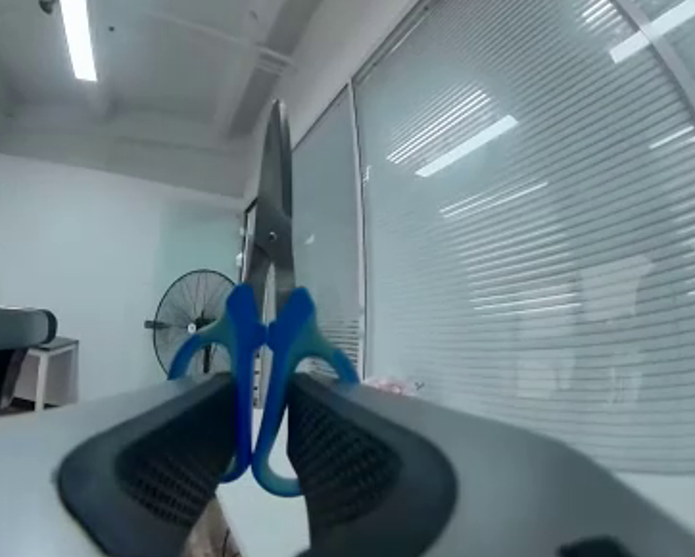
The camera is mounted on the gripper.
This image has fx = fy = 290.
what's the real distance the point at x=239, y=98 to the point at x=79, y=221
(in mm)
I get 2012mm.
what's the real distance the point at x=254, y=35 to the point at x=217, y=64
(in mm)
I get 576mm.
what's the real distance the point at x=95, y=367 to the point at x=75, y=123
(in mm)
I get 2582mm.
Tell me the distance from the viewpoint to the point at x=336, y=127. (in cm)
Estimated at 142.7cm.
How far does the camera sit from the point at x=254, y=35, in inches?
The point at x=254, y=35 sits about 66.5in away.
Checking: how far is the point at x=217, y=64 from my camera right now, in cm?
Approximately 200.7cm.
